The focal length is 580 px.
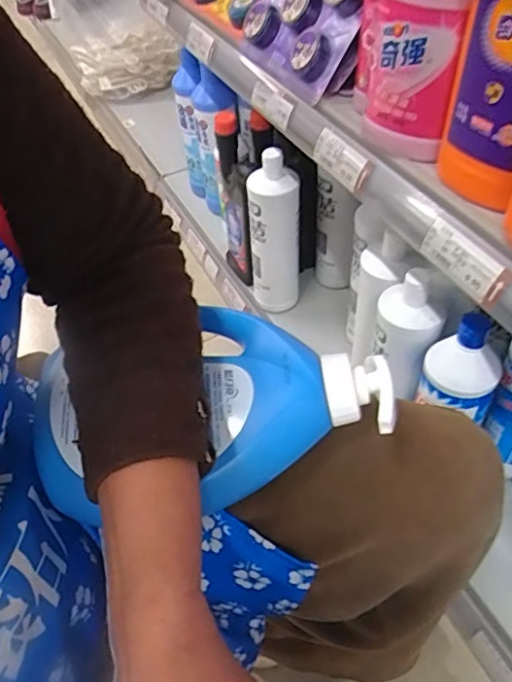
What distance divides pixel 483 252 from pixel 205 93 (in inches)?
26.69

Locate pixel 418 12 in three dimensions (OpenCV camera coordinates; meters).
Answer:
(0.131, -0.267, 0.488)

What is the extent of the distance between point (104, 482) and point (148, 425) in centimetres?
3.5

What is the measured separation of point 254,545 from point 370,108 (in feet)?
1.440

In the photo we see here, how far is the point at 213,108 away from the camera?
1.000 meters

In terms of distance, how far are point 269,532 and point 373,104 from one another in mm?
426

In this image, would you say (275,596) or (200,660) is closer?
(200,660)

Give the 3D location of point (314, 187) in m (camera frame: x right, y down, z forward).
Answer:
(0.086, -0.229, 0.883)

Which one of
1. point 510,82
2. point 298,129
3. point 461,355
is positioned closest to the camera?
point 510,82

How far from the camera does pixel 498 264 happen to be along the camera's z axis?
48.9 centimetres

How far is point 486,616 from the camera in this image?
63.6 cm

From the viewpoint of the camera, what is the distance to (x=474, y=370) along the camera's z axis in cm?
58.3

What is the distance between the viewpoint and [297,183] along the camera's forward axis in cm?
84.2

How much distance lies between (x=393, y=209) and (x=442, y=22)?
16.2 cm

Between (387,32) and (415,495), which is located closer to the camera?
(415,495)

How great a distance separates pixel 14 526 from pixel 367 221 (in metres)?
0.569

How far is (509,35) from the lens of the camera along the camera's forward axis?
17.63 inches

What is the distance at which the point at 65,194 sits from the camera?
289 millimetres

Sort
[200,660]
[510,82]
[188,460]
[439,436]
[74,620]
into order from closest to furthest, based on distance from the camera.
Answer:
[200,660] < [188,460] < [74,620] < [439,436] < [510,82]

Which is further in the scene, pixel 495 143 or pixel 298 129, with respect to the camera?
pixel 298 129

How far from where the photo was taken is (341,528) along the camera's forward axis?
35.7 cm

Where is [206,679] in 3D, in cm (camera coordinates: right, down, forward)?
(-1.9, 13.1, 21.6)

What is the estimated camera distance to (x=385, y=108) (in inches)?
22.42
